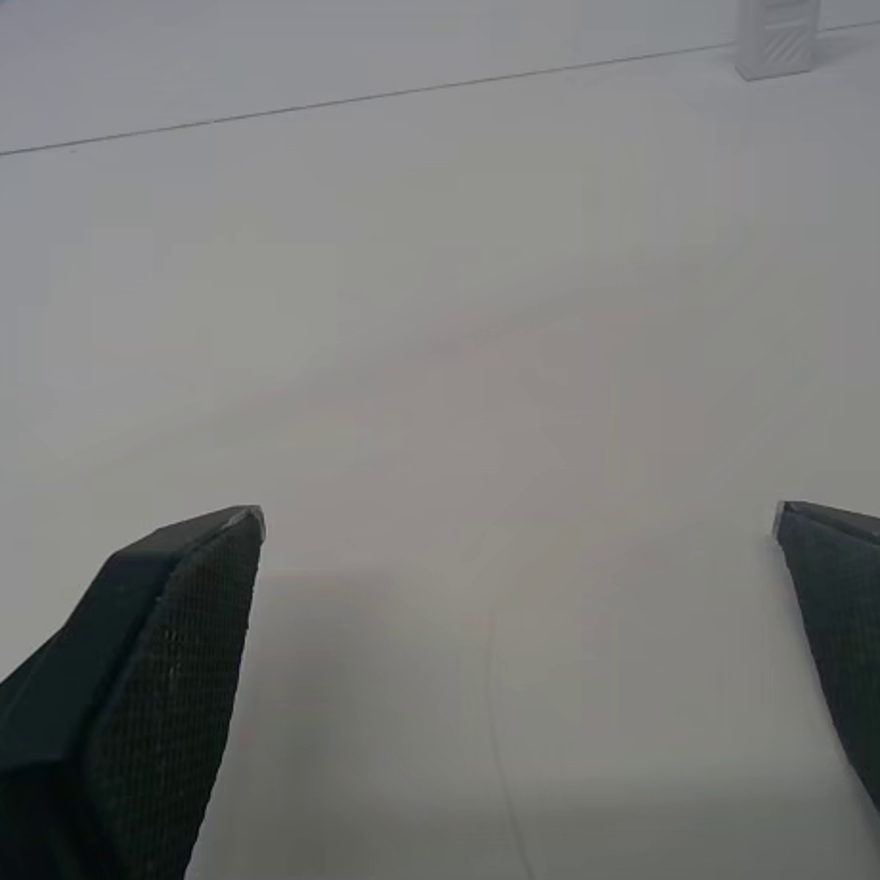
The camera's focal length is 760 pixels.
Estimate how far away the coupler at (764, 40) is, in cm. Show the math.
Physical size ≈ 2.4 cm
Edge pixels: (735, 40), (817, 40)
Size in pixels = 817 − 735 = 82 px
Depth = focal length × physical size / size in pixels = 760 × 2.4 / 82 = 22.2 cm
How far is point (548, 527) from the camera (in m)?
0.116
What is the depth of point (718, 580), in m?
0.105
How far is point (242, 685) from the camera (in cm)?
10.4
